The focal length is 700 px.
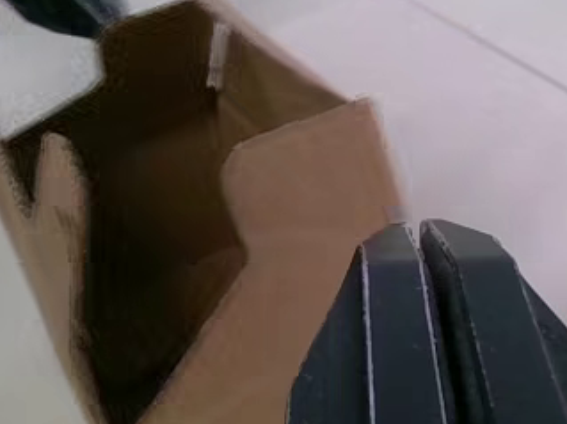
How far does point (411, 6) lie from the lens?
36.0cm

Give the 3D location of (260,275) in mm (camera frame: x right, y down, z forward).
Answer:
(-4, 11, 119)

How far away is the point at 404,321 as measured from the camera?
0.067 meters

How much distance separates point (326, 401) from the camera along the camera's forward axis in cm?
6.2

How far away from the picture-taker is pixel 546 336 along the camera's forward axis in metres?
0.066

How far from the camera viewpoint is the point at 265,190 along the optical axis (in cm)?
11.9

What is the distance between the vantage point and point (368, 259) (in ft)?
0.246

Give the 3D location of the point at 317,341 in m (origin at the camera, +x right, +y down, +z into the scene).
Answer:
(0.003, 0.013, 0.069)

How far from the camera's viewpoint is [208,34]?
0.596ft

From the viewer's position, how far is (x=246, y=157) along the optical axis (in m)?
0.119

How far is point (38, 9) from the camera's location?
18.4cm
